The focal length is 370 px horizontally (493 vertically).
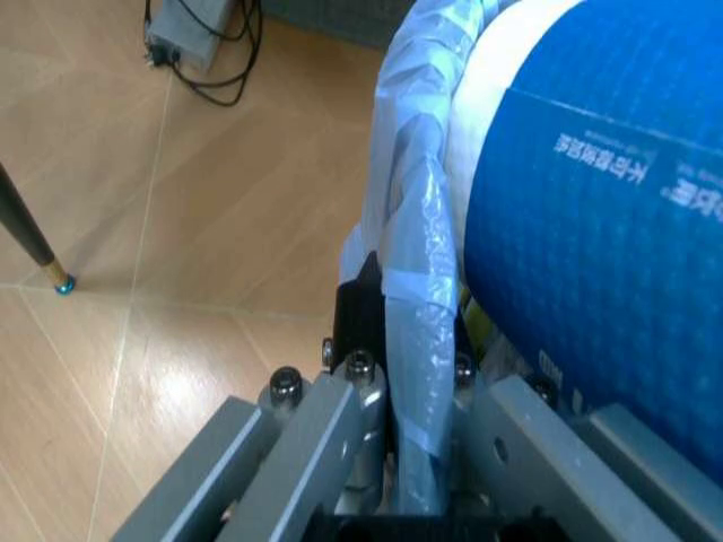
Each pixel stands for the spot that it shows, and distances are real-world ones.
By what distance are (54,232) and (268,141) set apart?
48.0 centimetres

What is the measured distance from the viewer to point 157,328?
778mm

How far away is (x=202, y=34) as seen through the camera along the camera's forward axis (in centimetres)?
90.5

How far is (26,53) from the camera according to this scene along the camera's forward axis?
846 mm

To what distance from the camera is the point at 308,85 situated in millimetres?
1003

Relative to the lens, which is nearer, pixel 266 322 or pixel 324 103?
pixel 266 322

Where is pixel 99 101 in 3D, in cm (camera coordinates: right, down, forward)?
(-60.9, -30.1, 85.8)

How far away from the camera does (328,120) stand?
3.254 ft

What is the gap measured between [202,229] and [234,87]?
0.304 meters

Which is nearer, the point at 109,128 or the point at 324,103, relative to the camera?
the point at 109,128

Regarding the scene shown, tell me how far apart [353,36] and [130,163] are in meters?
0.636

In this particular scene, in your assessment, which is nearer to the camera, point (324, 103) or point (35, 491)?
point (35, 491)

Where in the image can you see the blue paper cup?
(611, 216)

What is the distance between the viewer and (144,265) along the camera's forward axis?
0.799 m

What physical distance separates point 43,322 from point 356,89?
0.833m

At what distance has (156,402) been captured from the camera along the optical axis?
74.6 cm

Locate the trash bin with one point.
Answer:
(412, 260)

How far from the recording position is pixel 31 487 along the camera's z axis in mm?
667

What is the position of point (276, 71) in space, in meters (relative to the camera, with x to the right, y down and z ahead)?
(-0.224, -0.404, 0.989)
